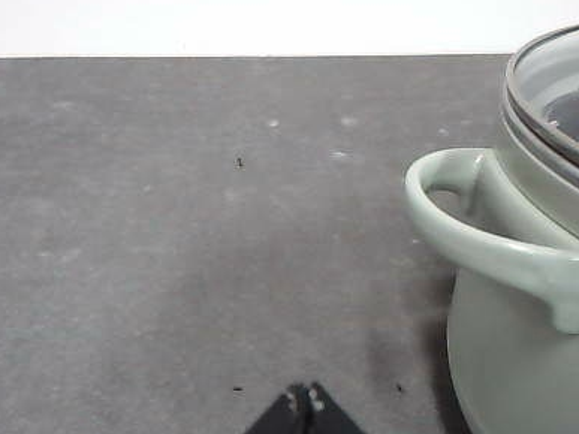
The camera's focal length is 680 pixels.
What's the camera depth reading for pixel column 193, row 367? 31.5 centimeters.
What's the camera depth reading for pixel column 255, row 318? 34.8 centimeters.
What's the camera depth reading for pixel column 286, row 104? 62.5 centimeters.
